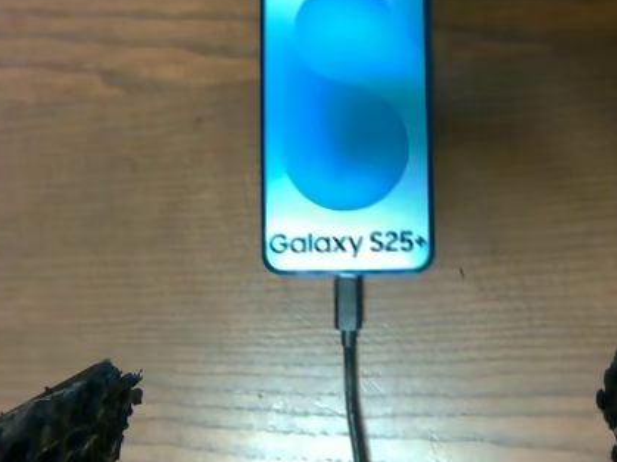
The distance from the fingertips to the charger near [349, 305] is 12 centimetres.
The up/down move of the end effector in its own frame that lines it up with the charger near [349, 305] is 5 centimetres down.
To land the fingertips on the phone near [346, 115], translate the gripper 0 centimetres left, 3 centimetres up and 14 centimetres forward.
